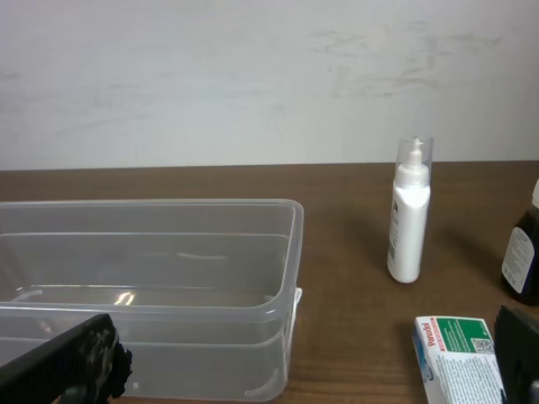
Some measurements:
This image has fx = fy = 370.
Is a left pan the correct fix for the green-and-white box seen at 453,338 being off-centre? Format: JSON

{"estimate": "no"}

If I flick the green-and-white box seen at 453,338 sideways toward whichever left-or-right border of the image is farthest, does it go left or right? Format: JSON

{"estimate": "left"}

